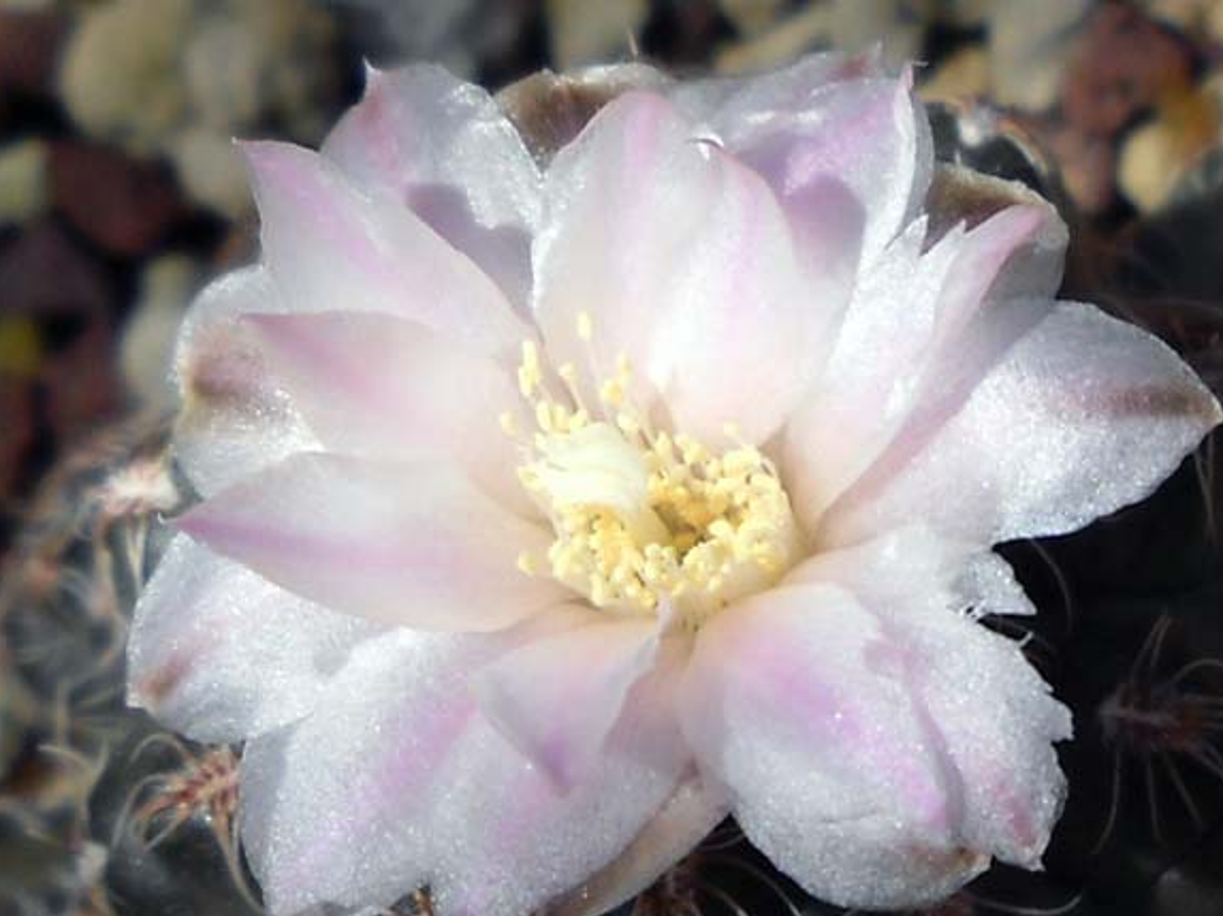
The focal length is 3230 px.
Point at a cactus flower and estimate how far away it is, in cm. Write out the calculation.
Location: (634, 500)
Opposite edges: (139, 611), (1198, 381)
Span in pixels = √((1198 - 139)² + (611 - 381)²) = 1084 px
True span ≈ 4.4 cm
Depth = focal length · true span / span in pixels = 3230 · 4.4 / 1084 = 13.1 cm
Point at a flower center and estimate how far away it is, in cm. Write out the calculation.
Location: (645, 500)
Opposite edges: (517, 383), (767, 586)
Span in pixels = √((767 - 517)² + (586 - 383)²) = 322 px
True span ≈ 1.3 cm
Depth = focal length · true span / span in pixels = 3230 · 1.3 / 322 = 13.0 cm
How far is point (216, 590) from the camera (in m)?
0.13
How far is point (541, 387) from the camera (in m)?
0.14
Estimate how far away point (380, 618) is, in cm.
12.8
